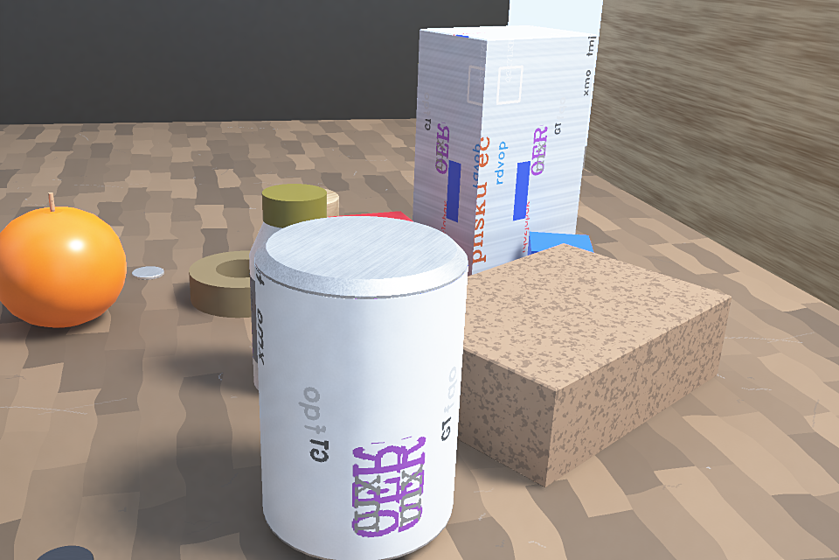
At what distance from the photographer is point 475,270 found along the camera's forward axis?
1.755ft

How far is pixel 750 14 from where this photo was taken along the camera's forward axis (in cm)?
83.8

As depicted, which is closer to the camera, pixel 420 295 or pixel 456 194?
pixel 420 295

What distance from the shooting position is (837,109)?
73.5 cm

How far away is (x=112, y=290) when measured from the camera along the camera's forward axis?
0.468m

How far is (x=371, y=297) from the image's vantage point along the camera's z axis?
0.263 m

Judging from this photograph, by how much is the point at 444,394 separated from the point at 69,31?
82.5cm

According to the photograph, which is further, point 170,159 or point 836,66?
point 170,159

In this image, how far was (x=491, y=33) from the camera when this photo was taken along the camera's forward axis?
0.514 m

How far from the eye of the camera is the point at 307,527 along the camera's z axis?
0.298 metres

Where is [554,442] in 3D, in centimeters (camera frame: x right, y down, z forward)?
(5.5, 6.6, 34.7)

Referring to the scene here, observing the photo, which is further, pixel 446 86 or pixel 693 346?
pixel 446 86

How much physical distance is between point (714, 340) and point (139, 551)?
0.292 m

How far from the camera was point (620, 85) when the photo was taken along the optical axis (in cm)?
108.8

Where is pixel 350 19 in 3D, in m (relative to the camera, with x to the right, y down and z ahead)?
(-0.083, -0.312, 1.021)

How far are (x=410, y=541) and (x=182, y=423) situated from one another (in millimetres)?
138

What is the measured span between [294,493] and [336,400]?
0.144 ft
